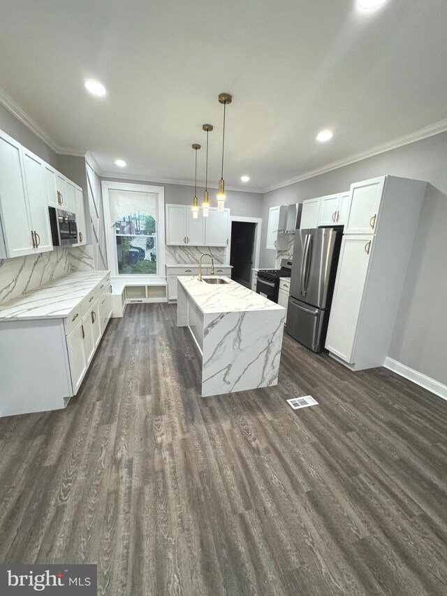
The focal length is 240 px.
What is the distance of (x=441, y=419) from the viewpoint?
2283mm

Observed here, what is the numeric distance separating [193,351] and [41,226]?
230 centimetres

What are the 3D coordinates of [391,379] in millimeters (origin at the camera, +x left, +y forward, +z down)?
(-2042, 2924, 993)

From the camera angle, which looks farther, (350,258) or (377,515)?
(350,258)

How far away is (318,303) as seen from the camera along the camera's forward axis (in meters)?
3.42

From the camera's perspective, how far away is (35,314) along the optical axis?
1983mm

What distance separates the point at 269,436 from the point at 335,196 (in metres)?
3.19

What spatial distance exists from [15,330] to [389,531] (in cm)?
293

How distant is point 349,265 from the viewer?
2.99 metres

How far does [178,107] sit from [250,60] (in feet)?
3.11

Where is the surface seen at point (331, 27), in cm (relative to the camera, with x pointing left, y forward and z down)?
(-64, 143, -161)

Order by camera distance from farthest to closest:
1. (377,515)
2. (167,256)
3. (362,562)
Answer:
1. (167,256)
2. (377,515)
3. (362,562)

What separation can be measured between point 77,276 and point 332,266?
3.76m

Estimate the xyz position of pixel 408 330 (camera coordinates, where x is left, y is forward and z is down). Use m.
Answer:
(-2.25, 2.93, 0.40)

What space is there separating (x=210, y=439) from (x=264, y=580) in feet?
2.92

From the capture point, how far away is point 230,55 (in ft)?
5.54

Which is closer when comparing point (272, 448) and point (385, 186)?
point (272, 448)

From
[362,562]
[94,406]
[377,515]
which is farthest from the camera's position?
[94,406]

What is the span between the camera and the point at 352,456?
186 centimetres

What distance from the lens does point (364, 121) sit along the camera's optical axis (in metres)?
2.48

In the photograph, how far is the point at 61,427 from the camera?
2.01m

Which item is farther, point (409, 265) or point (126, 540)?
point (409, 265)

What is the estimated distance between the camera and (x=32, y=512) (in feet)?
4.54
